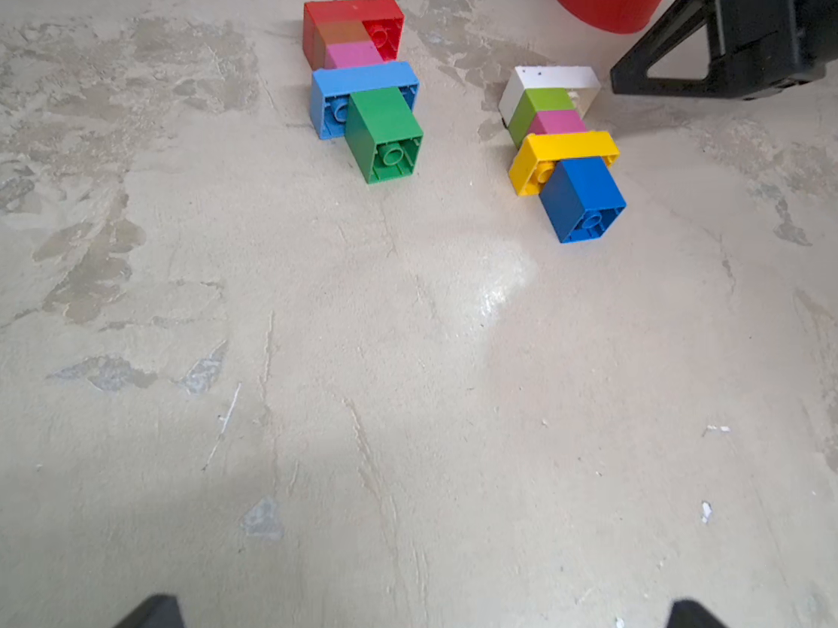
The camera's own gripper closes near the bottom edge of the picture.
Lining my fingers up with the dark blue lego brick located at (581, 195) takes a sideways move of 90 mm right.
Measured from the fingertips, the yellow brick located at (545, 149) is 276 mm away.
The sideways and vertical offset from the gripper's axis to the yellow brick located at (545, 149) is 70 mm right and 44 mm up.
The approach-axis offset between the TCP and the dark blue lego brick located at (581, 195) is 242 mm.
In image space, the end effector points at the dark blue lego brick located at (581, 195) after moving up.
